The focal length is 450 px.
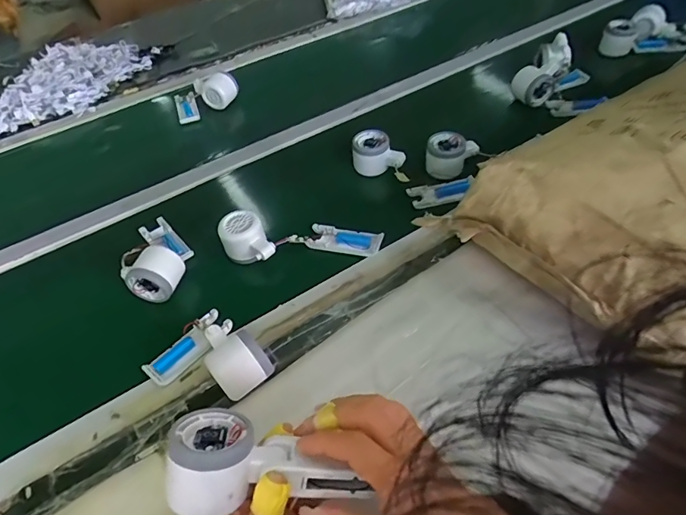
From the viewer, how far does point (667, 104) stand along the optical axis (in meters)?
0.463

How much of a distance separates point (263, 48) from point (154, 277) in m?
0.713

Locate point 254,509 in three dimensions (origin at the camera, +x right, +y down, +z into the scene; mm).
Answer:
(-59, 168, 300)

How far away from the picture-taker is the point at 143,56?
3.426 ft

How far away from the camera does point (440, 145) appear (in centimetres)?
68.2

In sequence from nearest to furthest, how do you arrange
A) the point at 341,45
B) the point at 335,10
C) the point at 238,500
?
the point at 238,500, the point at 335,10, the point at 341,45

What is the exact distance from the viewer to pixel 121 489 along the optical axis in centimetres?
42.2

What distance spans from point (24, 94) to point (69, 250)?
1.269ft

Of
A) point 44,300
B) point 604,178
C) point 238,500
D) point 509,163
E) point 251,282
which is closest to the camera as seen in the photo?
point 238,500

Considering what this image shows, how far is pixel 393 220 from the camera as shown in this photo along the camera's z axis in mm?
733

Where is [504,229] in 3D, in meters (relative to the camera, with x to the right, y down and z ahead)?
(0.174, -0.031, 0.482)

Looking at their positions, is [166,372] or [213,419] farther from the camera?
[166,372]

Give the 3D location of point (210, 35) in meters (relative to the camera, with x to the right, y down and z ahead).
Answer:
(-0.370, -0.623, 1.256)

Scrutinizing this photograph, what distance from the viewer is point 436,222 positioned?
21.10 inches

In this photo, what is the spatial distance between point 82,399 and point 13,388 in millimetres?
97

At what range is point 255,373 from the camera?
1.522 ft

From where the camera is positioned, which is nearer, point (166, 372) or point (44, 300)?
point (166, 372)

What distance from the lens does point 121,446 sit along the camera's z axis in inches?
18.19

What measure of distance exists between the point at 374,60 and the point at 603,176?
1.179 m

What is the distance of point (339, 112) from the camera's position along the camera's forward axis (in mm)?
847

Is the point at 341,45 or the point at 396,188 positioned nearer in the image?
the point at 396,188

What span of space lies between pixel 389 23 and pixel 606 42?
56.5cm

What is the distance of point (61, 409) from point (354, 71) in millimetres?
1266
